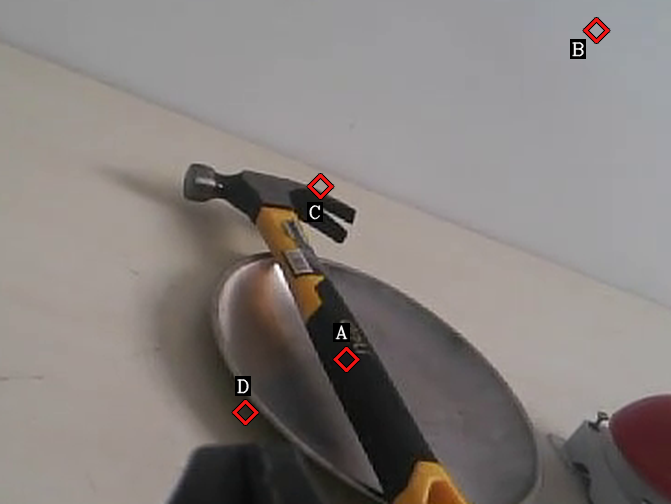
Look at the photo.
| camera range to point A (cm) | 45.4 |
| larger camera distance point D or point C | point C |
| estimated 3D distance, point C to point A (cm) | 29.9 |
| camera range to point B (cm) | 72.2 |
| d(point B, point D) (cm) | 44.4 |
